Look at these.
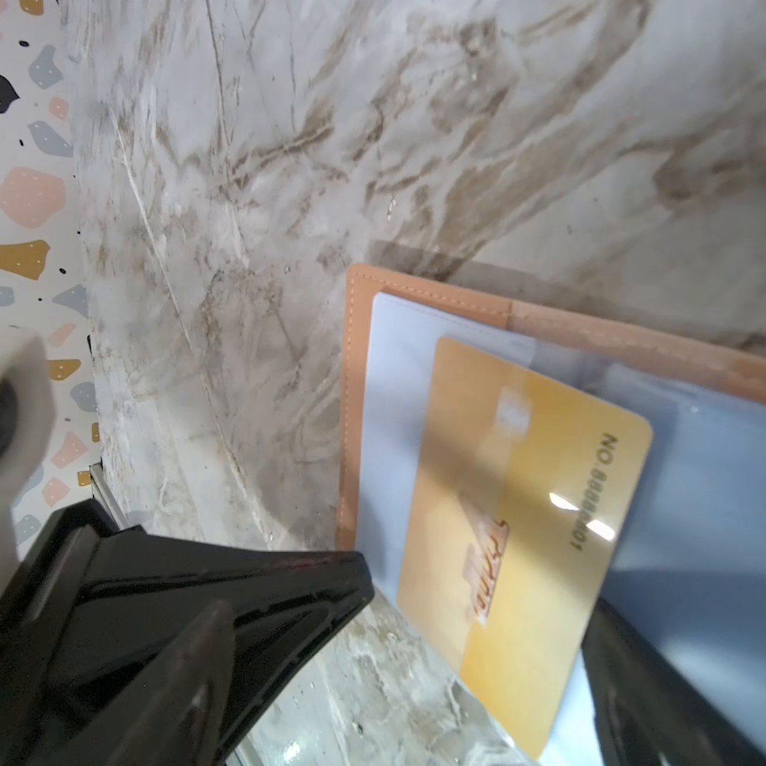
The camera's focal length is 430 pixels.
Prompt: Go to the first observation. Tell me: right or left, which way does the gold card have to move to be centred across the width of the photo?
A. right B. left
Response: B.

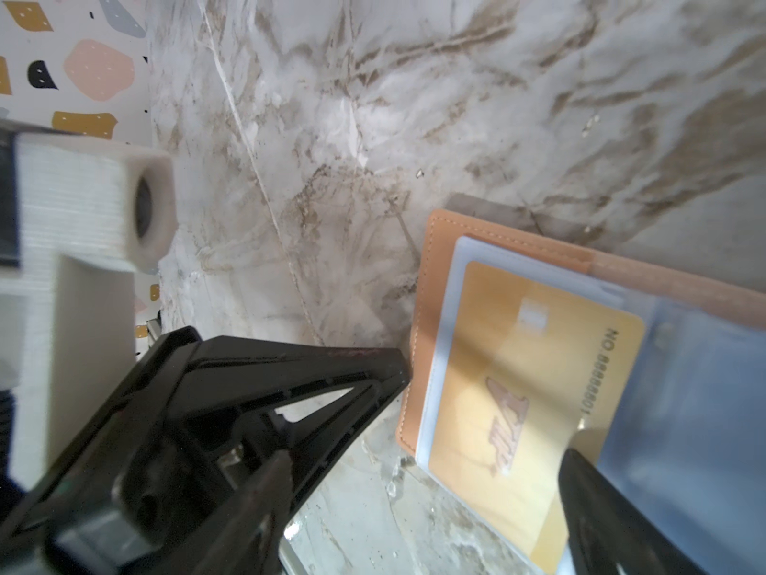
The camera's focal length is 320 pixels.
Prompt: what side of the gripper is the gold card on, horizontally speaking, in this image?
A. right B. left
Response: A.

